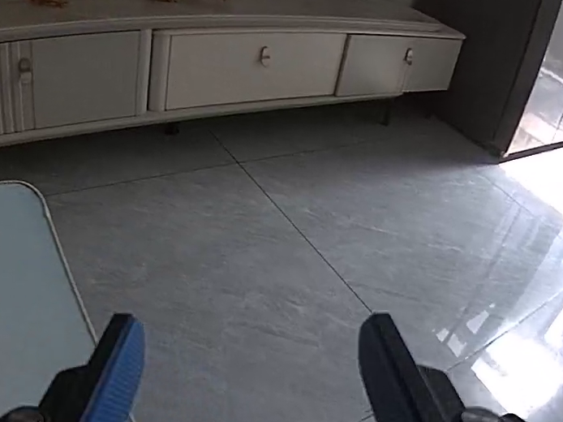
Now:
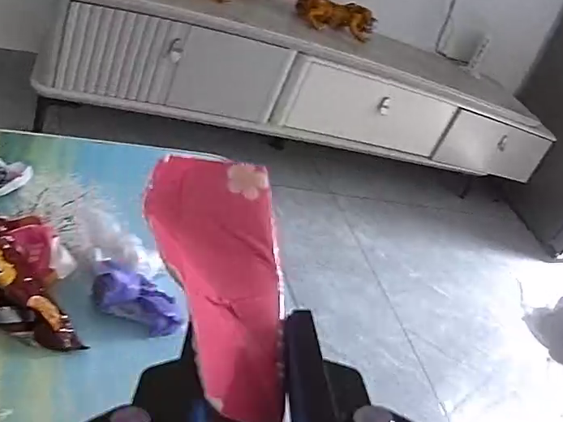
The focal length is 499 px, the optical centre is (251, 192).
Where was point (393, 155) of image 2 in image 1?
[294, 103]
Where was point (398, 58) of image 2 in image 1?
[267, 4]
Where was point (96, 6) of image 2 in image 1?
out of view
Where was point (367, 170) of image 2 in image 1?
[273, 128]
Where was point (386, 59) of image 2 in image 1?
[252, 8]
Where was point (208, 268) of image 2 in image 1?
moved
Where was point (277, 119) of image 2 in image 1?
[156, 105]
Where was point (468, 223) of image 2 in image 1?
[397, 149]
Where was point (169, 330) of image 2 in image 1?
out of view
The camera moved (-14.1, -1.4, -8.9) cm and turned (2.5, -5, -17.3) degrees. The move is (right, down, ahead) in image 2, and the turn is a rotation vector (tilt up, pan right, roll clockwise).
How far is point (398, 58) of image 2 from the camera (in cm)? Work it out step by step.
Match in image 1: (267, 4)
Lens distortion: too large to triangulate
Depth by eye ≈ 145.2 cm
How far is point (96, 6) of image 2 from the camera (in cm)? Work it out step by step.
Match in image 1: out of view, so can't triangulate
Depth by eye ≈ 103.5 cm
